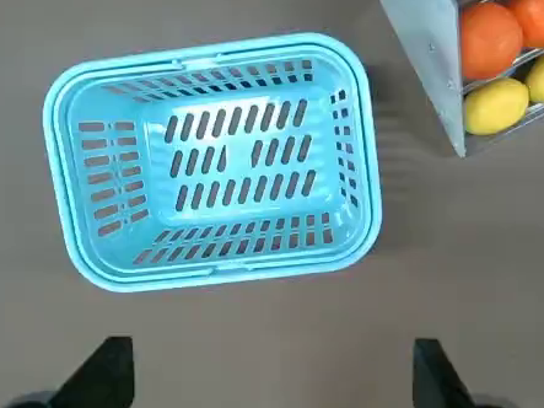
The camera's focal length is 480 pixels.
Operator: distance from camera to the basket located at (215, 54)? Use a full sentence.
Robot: The camera sees the basket located at (215, 54) at a depth of 0.455 meters.
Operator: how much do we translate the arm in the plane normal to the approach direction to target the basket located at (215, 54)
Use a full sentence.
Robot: Centering the claw on the basket located at (215, 54) means moving it 0.080 meters left and 0.142 meters up.
